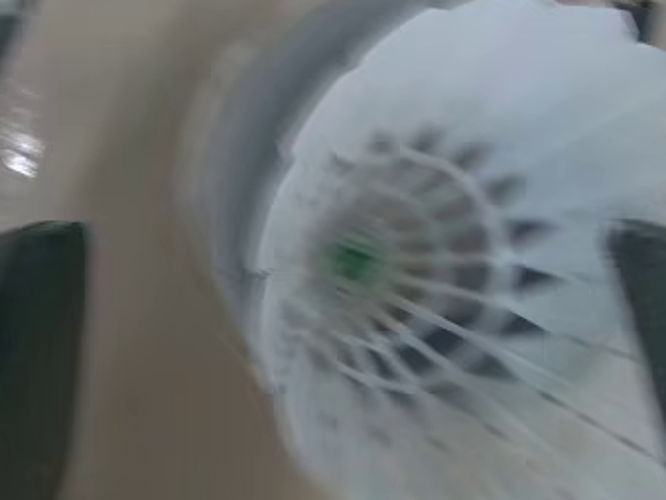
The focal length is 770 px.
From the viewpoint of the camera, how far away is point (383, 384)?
0.412 feet

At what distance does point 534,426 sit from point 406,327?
2.4cm

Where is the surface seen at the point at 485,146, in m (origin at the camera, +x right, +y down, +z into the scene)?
(0.022, -0.015, 0.115)

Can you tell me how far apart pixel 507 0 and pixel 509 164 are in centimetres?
2.4

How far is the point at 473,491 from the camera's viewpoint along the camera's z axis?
0.12m

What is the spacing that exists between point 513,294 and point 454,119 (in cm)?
2.8

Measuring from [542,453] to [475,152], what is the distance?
4.7cm

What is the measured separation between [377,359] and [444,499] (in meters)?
0.02

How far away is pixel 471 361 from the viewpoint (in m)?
0.12

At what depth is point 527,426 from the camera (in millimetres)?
123

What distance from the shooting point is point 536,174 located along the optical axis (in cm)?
11.5

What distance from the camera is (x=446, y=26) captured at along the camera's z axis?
107mm

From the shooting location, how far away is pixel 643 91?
107mm

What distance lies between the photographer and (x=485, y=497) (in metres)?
0.12

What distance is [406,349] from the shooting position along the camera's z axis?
12.5 centimetres

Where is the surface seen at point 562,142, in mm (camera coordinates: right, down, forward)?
(33, -16, 113)

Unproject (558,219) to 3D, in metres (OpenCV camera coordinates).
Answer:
(0.033, -0.005, 0.116)
